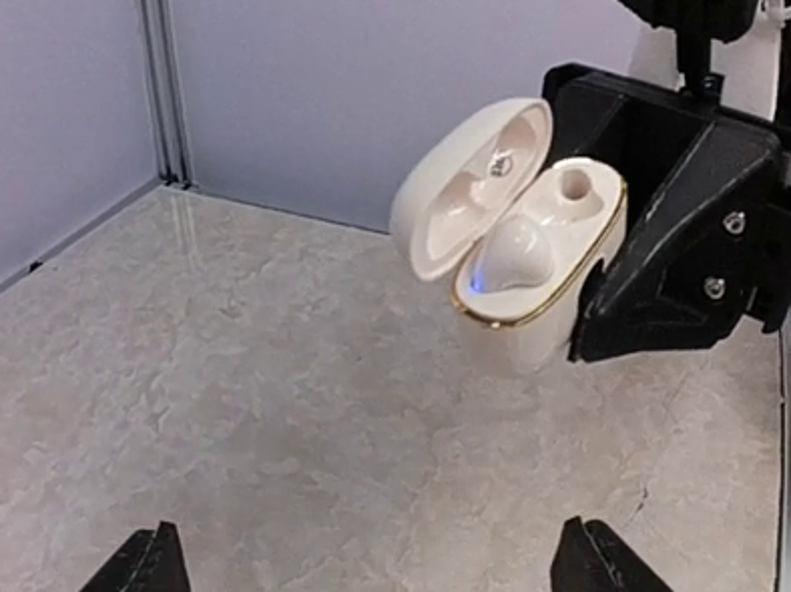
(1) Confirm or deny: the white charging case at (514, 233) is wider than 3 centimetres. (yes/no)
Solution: Yes.
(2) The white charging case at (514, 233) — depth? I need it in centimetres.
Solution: Roughly 14.0 centimetres from the viewpoint.
